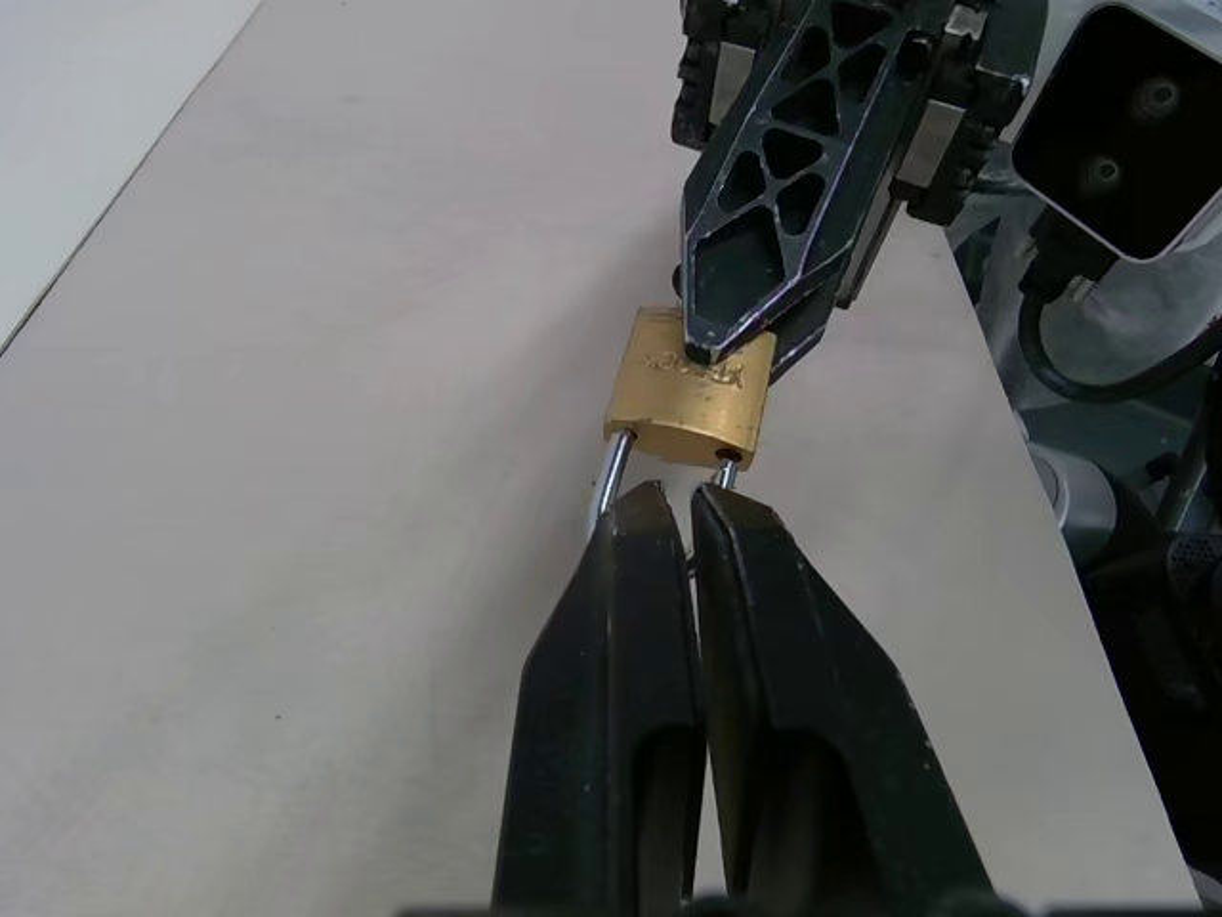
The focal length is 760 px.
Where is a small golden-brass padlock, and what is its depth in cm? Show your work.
Location: (690, 411)
Endpoints: (618, 372), (763, 408)
Size in pixels = sqrt((763 - 618)^2 + (408 - 372)^2) = 149 px
Actual size: about 2.2 cm
Depth = focal length * actual size / size in pixels = 760 * 2.2 / 149 = 11.2 cm
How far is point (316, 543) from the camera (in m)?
0.214
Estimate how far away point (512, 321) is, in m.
0.278
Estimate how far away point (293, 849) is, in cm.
17.1
